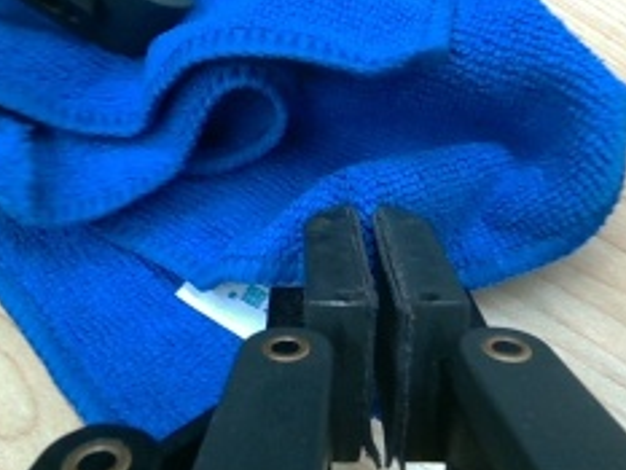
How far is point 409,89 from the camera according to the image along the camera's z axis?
4.75 inches

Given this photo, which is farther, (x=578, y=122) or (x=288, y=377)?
(x=578, y=122)

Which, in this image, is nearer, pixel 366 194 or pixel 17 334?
pixel 366 194

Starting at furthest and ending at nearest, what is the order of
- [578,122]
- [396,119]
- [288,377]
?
[396,119] > [578,122] > [288,377]

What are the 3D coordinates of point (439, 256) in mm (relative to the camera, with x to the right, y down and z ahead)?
(18, 3, 83)

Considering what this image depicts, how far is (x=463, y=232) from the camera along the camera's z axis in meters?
0.110

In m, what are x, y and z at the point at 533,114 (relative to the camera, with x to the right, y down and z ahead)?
(0.045, -0.025, 0.117)

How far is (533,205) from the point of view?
110 mm

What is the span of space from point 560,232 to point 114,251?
9.4 centimetres

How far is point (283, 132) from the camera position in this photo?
13.0 cm

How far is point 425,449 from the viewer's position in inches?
3.01

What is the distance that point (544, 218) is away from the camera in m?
0.109

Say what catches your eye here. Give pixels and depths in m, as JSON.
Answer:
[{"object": "white label", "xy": [221, 299], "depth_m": 0.111}]

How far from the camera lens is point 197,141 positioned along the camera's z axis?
5.06 inches

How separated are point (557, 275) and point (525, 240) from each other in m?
0.028

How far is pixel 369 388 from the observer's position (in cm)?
7.5

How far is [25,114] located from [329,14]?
70 millimetres

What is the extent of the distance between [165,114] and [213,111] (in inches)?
0.43
